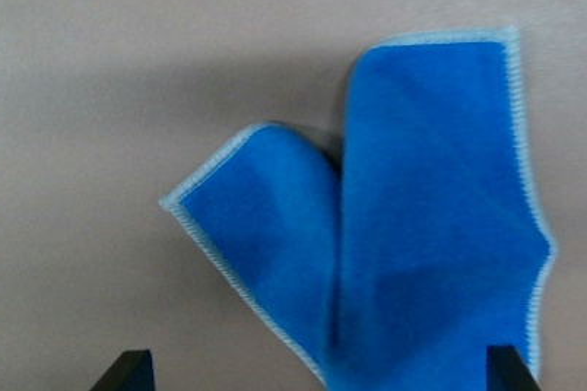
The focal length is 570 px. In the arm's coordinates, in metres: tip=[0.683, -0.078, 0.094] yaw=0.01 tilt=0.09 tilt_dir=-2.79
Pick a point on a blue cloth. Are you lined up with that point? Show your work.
Blue cloth: at (390, 270)
Where the gripper would land: (350, 257)
Error right in the picture ≈ 0.018 m
Error up in the picture ≈ -0.005 m
Picture right, in the arm's axes = (cos(yaw), sin(yaw)) = (cos(0.01), sin(0.01)) = (1.000, 0.010)
Picture up, in the arm's axes = (-sin(yaw), cos(yaw)) = (-0.010, 1.000)
Move = error right · picture right + error up · picture up = 0.018 · (1.000, 0.010) + (-0.005) · (-0.010, 1.000) = (0.018, -0.005) m
Target = tip + move = (0.683, -0.078) + (0.018, -0.005) = (0.701, -0.083) m
Length of the move = √(0.018² + (-0.005)²) = 0.019 m
Lined up (within 0.02 m)? 0.019 < 0.02, so yes
